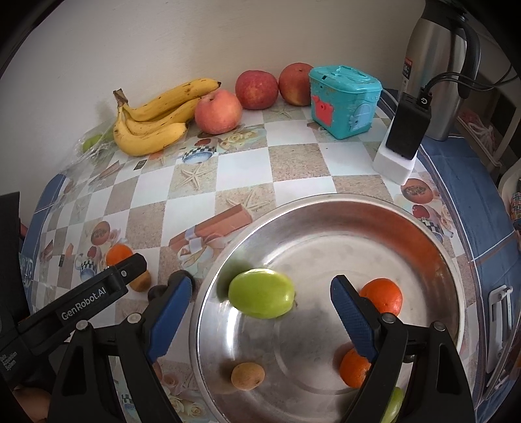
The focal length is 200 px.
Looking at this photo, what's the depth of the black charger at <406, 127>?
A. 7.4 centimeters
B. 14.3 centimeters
B. 14.3 centimeters
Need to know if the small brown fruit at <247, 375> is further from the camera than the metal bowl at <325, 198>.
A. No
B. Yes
A. No
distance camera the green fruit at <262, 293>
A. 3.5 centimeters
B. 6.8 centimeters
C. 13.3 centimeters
C. 13.3 centimeters
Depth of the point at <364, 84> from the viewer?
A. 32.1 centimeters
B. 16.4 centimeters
B. 16.4 centimeters
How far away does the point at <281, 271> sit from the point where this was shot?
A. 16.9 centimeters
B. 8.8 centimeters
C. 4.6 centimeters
A. 16.9 centimeters
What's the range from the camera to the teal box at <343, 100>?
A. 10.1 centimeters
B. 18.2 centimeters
B. 18.2 centimeters
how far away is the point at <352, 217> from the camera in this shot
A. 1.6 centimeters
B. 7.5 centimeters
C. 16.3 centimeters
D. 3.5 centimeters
C. 16.3 centimeters
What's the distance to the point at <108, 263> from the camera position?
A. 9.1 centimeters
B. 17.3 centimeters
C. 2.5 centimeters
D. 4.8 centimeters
B. 17.3 centimeters
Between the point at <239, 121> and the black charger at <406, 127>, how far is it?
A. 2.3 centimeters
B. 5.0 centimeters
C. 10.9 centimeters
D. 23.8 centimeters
D. 23.8 centimeters
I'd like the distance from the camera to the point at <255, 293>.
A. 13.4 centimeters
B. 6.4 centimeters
A. 13.4 centimeters
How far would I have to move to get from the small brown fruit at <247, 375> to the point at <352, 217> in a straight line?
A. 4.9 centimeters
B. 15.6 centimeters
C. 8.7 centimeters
B. 15.6 centimeters
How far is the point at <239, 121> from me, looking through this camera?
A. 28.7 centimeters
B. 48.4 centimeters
A. 28.7 centimeters
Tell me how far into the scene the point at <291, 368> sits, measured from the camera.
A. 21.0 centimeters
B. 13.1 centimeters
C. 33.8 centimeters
B. 13.1 centimeters
